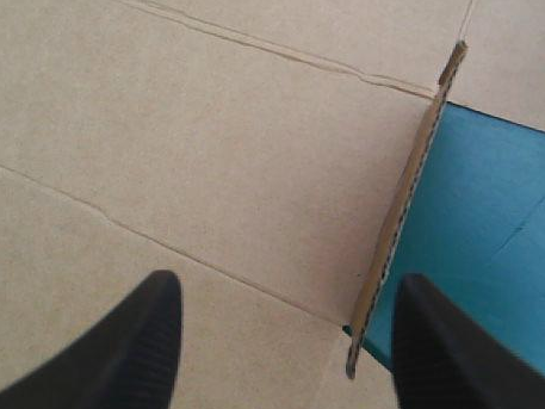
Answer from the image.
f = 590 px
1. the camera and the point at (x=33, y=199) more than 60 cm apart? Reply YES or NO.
NO
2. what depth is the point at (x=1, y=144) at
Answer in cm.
approximately 29.5 cm
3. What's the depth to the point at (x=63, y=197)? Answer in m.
approximately 0.284 m
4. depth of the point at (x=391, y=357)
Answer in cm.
approximately 12.4 cm
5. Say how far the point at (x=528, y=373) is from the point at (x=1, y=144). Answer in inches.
approximately 10.9 in
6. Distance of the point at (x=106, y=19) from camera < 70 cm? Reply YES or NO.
YES
